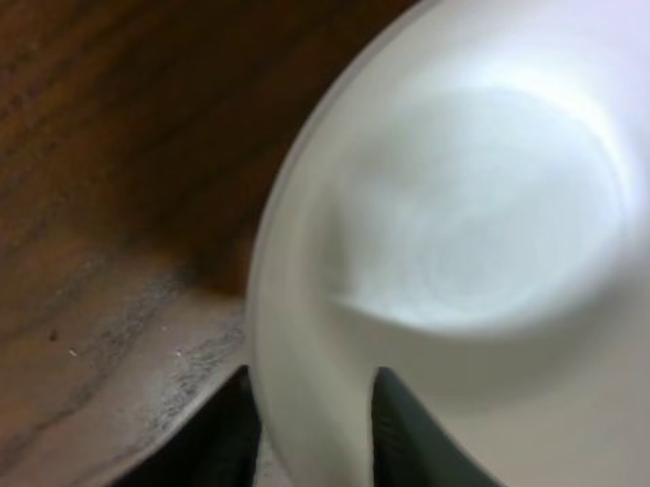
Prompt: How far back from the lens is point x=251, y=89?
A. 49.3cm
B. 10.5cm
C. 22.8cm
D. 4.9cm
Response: B.

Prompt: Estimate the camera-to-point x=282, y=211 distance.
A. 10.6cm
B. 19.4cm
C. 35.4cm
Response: A.

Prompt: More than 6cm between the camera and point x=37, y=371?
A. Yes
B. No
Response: A.

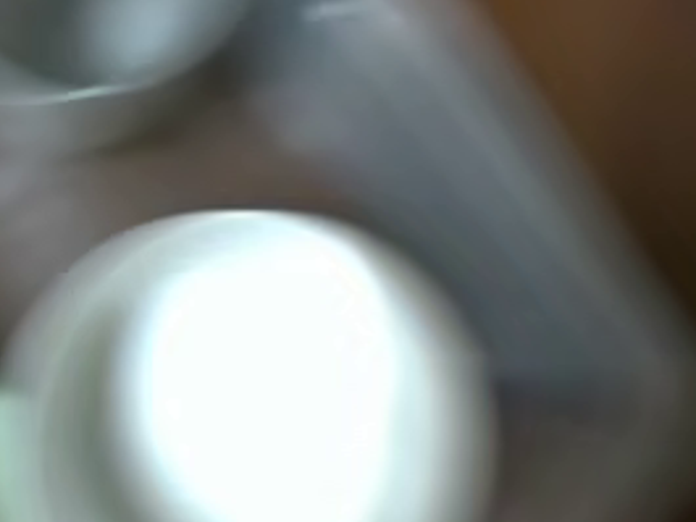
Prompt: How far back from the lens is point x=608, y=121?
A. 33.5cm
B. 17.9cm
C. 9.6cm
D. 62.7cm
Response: A.

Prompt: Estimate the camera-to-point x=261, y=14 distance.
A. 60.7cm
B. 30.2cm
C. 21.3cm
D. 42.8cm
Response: B.

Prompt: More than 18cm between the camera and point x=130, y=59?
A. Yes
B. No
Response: A.

